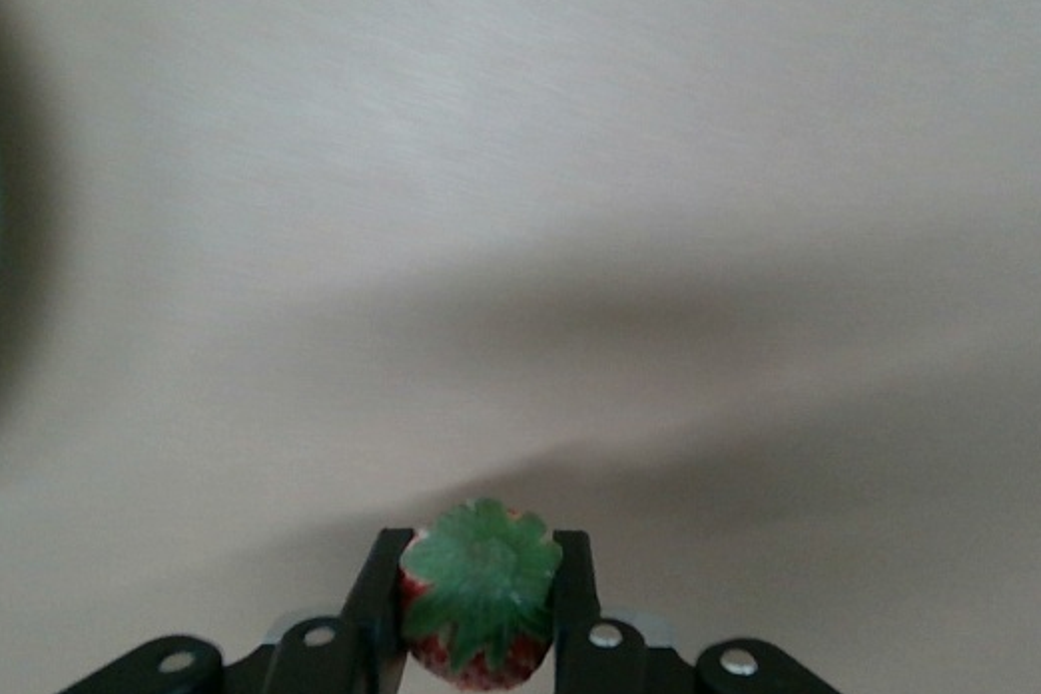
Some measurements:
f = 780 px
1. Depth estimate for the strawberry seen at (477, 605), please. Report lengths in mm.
128 mm, roughly.
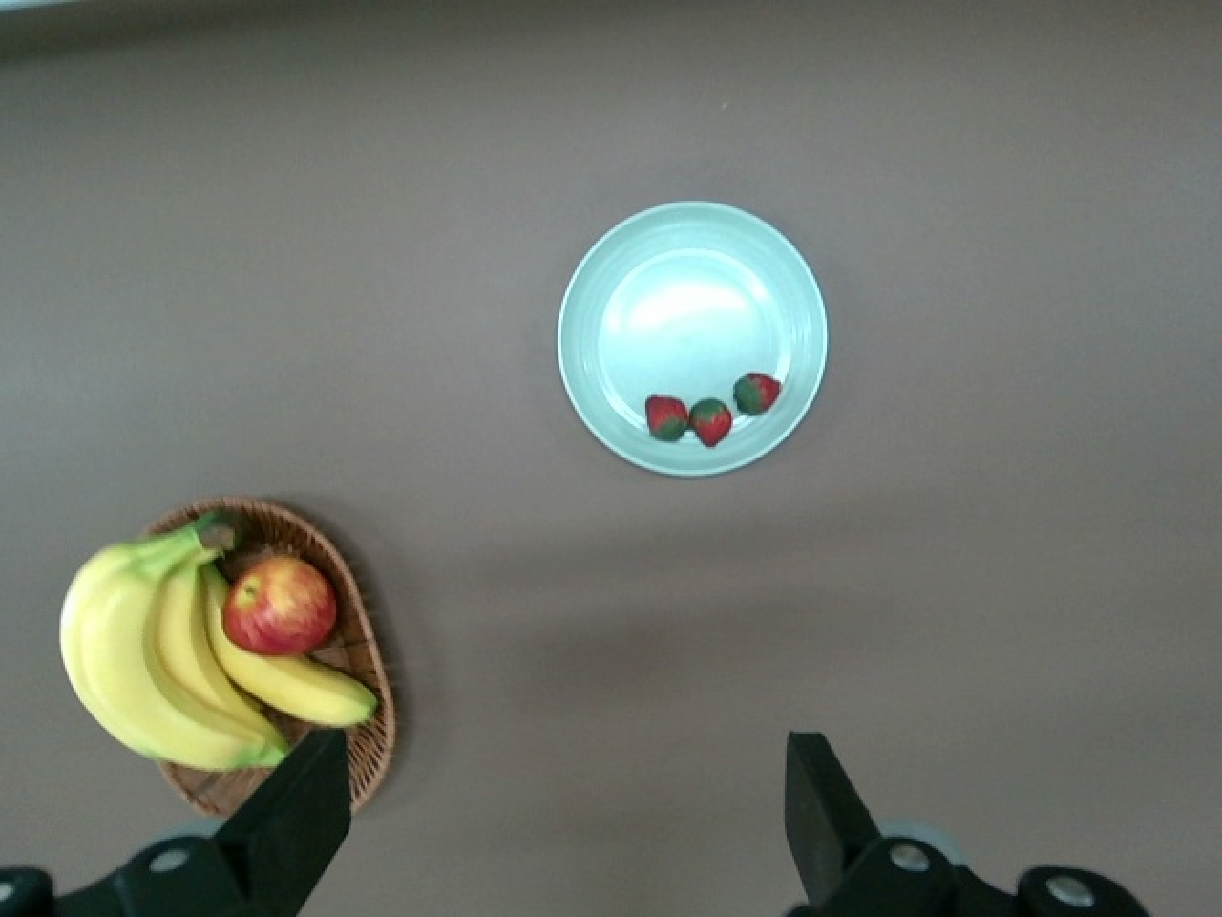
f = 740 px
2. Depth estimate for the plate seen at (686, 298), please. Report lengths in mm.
557 mm, roughly.
